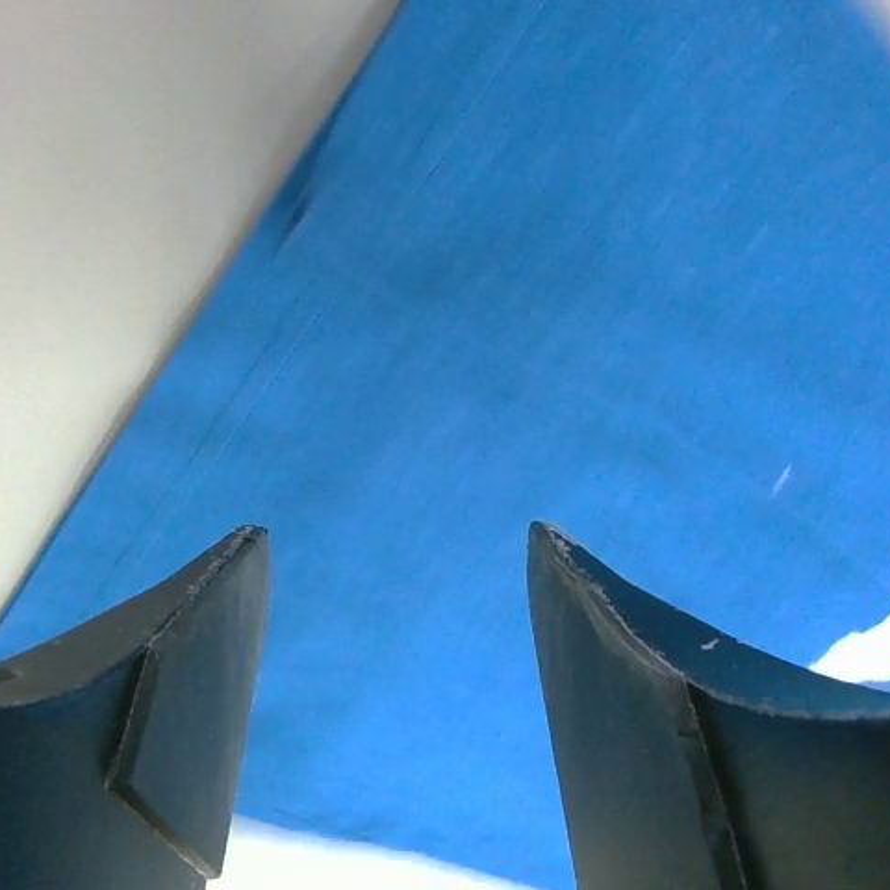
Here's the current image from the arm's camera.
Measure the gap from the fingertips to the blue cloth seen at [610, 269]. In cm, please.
Something like 9.9 cm.
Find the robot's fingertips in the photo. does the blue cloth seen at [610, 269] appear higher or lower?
In the photo, the blue cloth seen at [610, 269] appears higher than the robot's fingertips.
